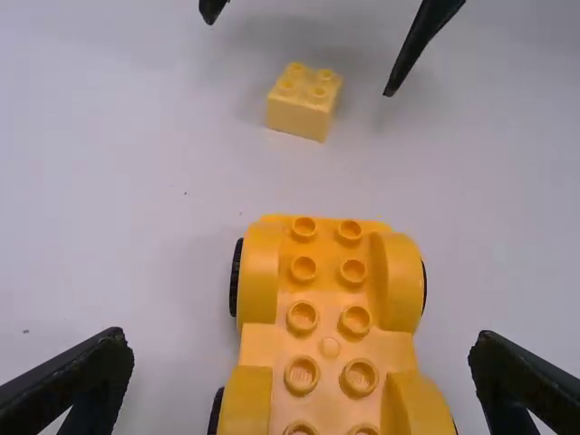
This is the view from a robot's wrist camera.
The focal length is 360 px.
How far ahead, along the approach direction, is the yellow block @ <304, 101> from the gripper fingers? 10.9 cm
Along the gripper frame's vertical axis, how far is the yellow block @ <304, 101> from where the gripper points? up by 4.9 cm
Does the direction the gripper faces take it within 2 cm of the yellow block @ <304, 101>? no
